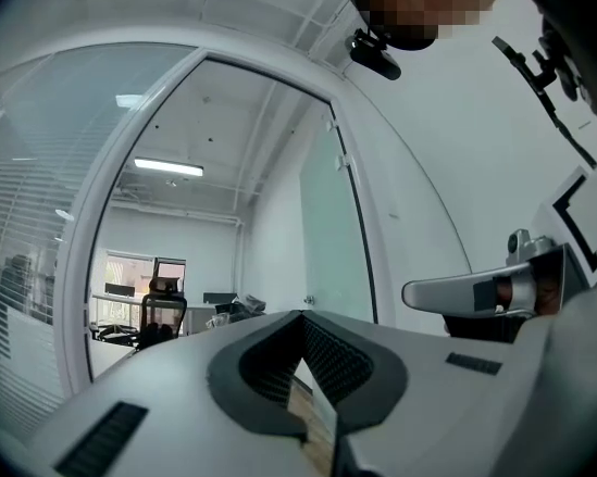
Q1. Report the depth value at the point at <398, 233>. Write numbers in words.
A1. Seventy-seven centimetres.

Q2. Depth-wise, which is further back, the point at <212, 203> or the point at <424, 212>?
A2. The point at <212, 203>.

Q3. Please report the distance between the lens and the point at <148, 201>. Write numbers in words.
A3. Three hundred nine centimetres.

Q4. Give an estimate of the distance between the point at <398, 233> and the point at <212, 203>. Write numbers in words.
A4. Four hundred forty centimetres.

